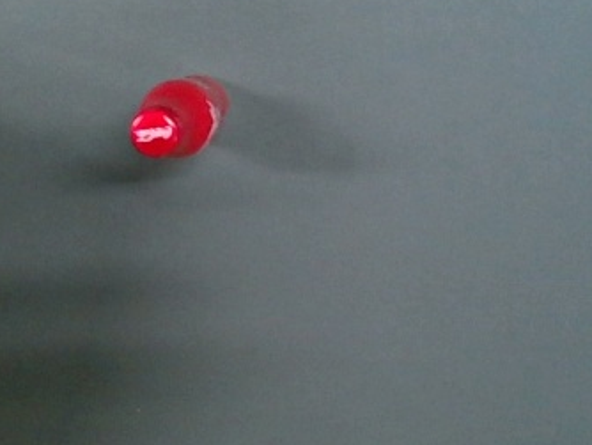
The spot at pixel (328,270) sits 60.0 cm from the camera.
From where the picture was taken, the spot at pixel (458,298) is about 60.9 cm away.
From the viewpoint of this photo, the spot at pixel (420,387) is 62.9 cm away.
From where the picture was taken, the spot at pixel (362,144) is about 57.4 cm away.
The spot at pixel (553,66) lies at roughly 56.3 cm from the camera.
